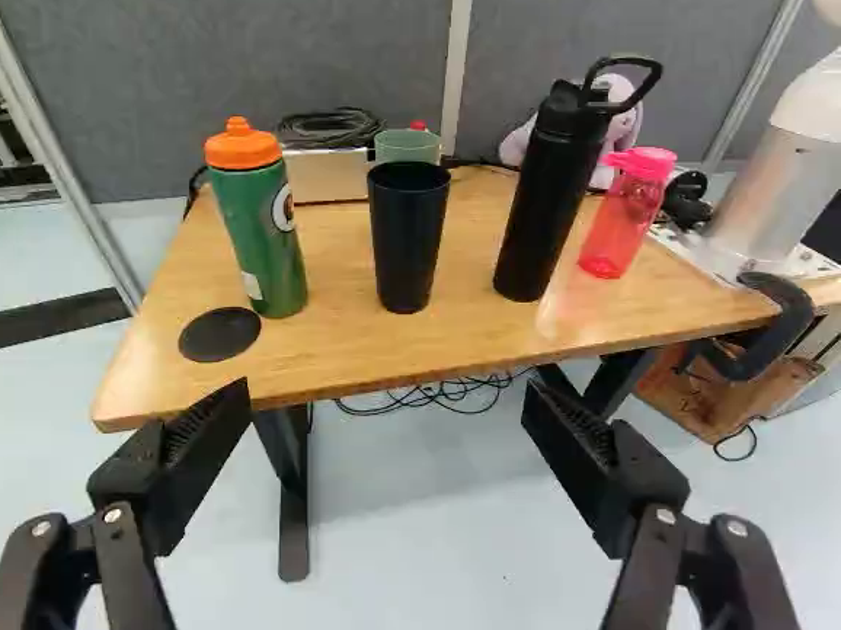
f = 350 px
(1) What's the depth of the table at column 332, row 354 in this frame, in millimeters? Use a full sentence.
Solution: In this image, the depth of the table at column 332, row 354 is roughly 401 mm.
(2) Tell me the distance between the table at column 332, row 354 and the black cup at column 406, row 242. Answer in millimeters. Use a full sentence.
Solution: Measured point to point, the table at column 332, row 354 and the black cup at column 406, row 242 are 152 mm apart.
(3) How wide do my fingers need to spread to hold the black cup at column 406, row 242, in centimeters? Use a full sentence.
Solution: For the black cup at column 406, row 242, the width is 7.6 cm.
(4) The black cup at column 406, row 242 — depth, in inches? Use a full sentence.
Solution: In camera coordinates, the black cup at column 406, row 242 has a depth of 14.8 in.
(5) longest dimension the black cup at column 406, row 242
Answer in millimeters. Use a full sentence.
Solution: In real life, the black cup at column 406, row 242 is about 181 mm long.
